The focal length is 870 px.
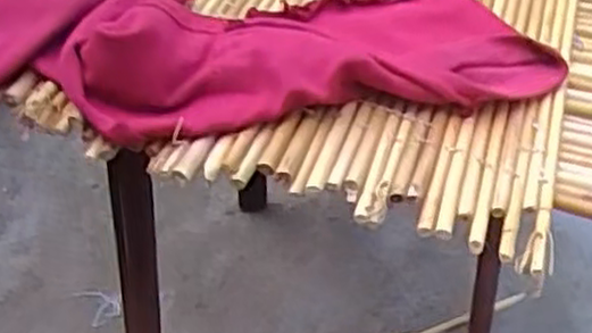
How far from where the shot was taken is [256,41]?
1.453ft

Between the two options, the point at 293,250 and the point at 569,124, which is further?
the point at 293,250

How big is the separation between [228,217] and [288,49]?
2.005 ft

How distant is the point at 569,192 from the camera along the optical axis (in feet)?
1.382

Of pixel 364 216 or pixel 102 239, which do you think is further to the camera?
pixel 102 239

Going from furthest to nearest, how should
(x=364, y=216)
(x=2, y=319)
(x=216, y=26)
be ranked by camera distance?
(x=2, y=319) > (x=216, y=26) > (x=364, y=216)

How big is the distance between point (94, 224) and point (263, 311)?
0.234 metres

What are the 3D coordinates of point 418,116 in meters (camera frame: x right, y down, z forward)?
(0.062, -0.025, 0.444)

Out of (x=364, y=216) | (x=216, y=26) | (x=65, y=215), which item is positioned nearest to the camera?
(x=364, y=216)

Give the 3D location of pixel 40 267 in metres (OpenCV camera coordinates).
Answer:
(-0.291, 0.115, 0.983)

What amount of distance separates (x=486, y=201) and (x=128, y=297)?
37.4cm

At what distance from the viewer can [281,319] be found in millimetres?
932

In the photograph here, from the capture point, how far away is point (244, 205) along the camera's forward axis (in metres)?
1.048

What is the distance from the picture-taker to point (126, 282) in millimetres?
675

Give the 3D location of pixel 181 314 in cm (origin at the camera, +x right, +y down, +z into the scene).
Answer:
(-12.5, 16.1, 94.3)

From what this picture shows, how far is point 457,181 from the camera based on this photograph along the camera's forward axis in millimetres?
407

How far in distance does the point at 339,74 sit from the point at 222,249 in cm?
58.1

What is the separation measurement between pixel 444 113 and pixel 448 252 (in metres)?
0.596

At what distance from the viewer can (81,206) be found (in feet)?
3.424

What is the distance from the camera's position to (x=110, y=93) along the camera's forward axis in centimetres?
42.6

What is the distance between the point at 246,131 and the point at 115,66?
0.070 metres

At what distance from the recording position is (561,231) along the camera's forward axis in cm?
98.2
